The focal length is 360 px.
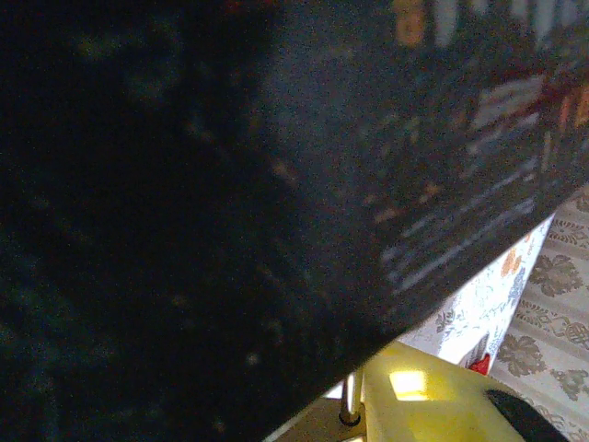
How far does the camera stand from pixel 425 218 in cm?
6.3

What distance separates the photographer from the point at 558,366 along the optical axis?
1.752 feet

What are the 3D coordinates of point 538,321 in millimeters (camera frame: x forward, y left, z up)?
(559, -380, -158)

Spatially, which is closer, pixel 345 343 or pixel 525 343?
pixel 345 343

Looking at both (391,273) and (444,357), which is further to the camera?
(444,357)

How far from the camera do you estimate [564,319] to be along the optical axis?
53.8cm

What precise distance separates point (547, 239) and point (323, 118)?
65.6 centimetres

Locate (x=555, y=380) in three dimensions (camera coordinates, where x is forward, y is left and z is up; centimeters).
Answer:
(53.4, -38.8, -23.9)

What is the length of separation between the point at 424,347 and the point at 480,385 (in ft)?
0.981

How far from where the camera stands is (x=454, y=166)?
6.2 centimetres

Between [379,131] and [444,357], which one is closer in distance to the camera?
[379,131]

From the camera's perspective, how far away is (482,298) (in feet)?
1.355

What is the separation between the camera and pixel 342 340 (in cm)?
6.5

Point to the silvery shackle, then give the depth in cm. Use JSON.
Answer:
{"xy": [350, 399], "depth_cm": 8.1}

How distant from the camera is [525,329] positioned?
0.570m

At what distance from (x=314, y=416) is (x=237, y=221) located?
59 millimetres

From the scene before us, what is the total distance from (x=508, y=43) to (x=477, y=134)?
0.048 feet

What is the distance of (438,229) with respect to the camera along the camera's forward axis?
65 mm
